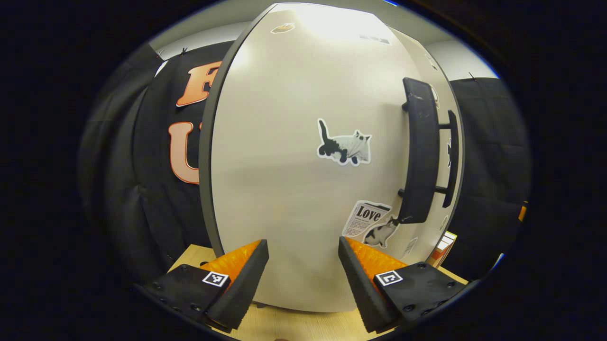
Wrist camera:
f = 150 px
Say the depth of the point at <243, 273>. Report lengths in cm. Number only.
7.7

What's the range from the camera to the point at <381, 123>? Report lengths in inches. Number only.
5.8

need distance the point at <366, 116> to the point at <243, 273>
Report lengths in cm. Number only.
20.1

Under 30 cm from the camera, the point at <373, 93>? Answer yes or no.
yes

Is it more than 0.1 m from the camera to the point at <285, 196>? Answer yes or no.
yes

